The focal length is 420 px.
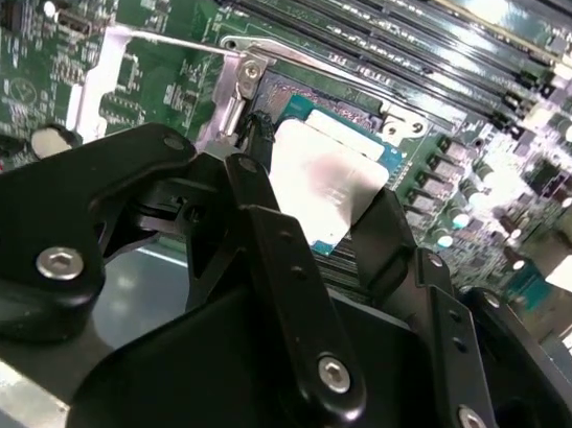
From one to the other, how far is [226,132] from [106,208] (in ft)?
0.38

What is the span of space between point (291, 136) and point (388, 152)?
0.04 meters

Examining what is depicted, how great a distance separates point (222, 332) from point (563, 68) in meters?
0.17

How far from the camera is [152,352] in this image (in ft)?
0.20

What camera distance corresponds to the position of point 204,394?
0.198 feet

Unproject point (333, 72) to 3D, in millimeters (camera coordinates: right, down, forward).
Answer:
(21, -63, 183)

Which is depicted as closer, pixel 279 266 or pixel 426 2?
pixel 279 266

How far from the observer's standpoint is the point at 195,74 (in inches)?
7.38

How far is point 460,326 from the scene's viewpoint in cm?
9.3

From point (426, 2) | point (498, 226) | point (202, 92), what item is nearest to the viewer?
point (426, 2)

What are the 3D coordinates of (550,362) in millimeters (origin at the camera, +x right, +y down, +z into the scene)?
(65, 37, 102)

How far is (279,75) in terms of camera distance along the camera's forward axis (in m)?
0.18

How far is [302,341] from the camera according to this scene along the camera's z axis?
0.218ft

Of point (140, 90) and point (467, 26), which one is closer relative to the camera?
point (467, 26)

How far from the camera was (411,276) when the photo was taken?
117 mm

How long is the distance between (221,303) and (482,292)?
8.2 centimetres

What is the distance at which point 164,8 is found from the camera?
172 millimetres

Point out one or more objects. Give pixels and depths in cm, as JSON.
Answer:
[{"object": "cpu", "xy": [322, 171], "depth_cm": 15.0}]
